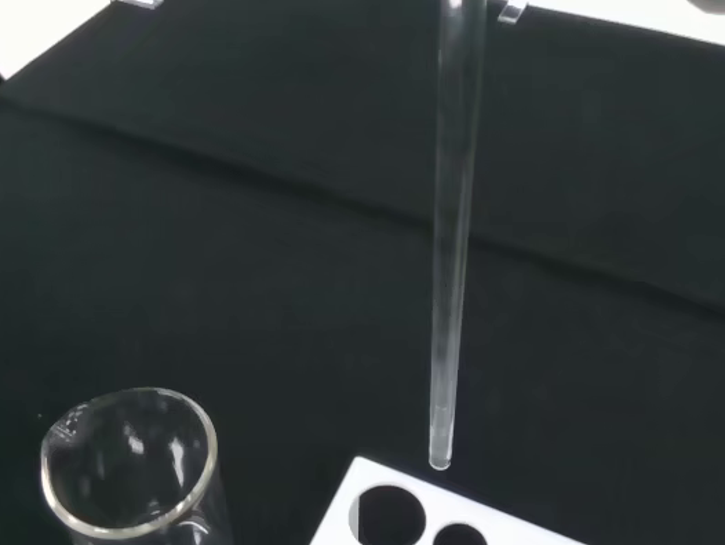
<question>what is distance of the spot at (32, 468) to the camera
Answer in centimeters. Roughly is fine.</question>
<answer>The camera is 45 centimeters from the spot at (32, 468).</answer>
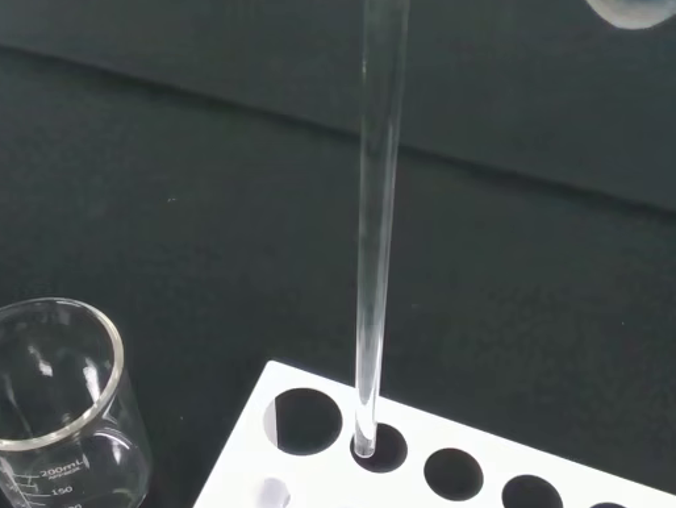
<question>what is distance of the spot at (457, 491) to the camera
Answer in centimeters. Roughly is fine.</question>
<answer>The camera is 31 centimeters from the spot at (457, 491).</answer>
